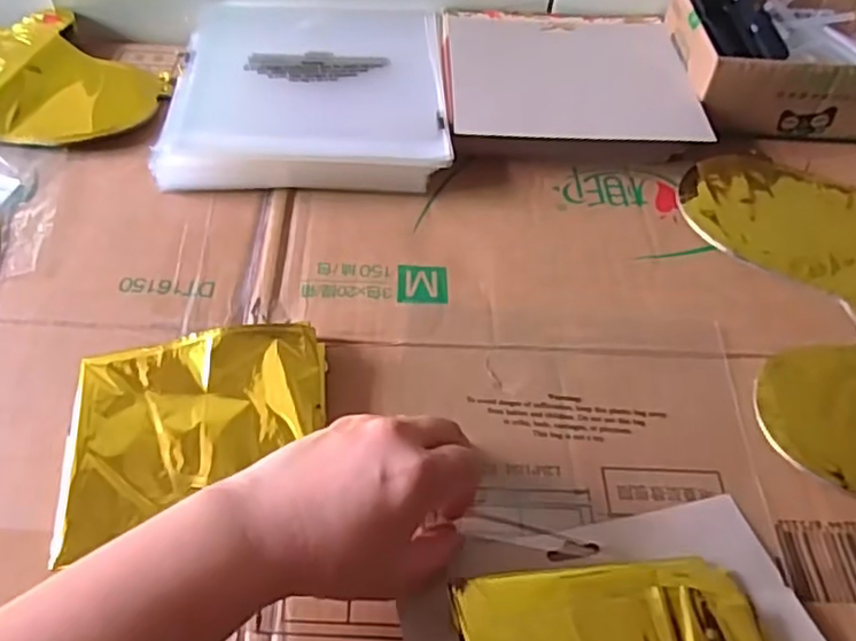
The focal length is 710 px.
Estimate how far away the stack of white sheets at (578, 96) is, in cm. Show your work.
Opposite edges: (445, 87), (698, 96)
Real span ≈ 20.8 cm
Span in pixels = sqrt((698 - 445)^2 + (96 - 87)^2) = 253 px
Distance from the camera = focal length * real span / span in pixels = 710 * 20.8 / 253 = 58.4 cm
